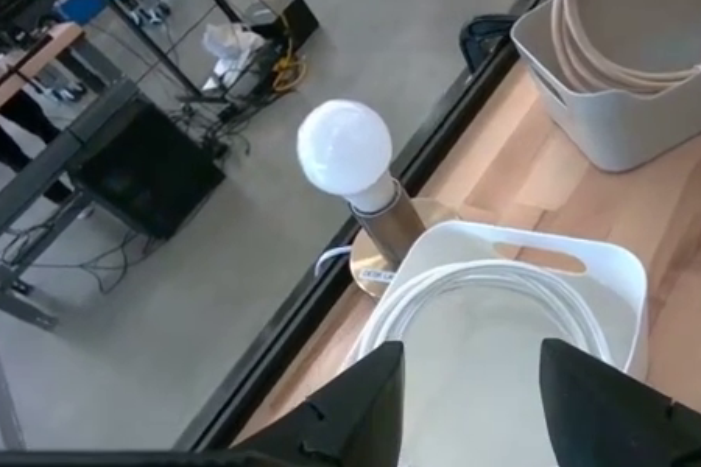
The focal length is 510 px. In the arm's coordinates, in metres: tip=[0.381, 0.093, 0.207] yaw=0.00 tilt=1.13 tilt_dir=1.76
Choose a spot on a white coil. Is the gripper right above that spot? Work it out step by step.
White coil: at (489, 393)
Spot straight below the gripper: below the picture
Error right in the picture ≈ -0.044 m
Error up in the picture ≈ 0.099 m
Picture right, in the arm's axes = (cos(yaw), sin(yaw)) = (cos(0.00), sin(0.00)) = (1.000, 0.000)
Picture up, in the arm's axes = (-sin(yaw), cos(yaw)) = (0.000, 1.000)
Move = error right × picture right + error up × picture up = -0.044 × (1.000, 0.000) + 0.099 × (0.000, 1.000) = (-0.044, 0.099) m
Goal = tip + move = (0.381, 0.093) + (-0.044, 0.099) = (0.337, 0.192) m
Length of the move = √((-0.044)² + 0.099²) = 0.108 m
Lined up (within 0.02 m)? 0.108 ≥ 0.02, so no
